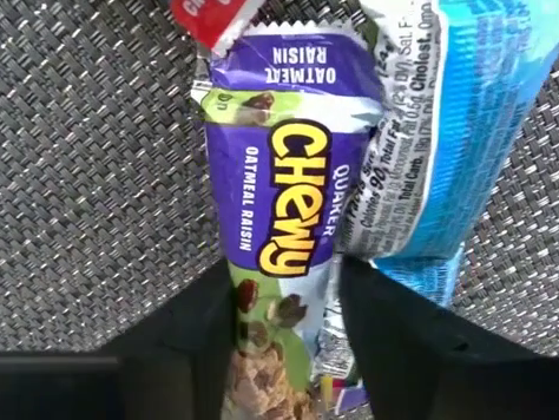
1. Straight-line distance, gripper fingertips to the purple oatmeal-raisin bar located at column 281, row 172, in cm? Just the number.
4.5
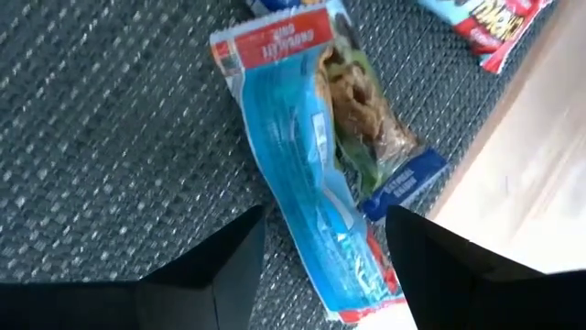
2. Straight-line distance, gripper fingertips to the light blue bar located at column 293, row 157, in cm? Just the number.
2.5
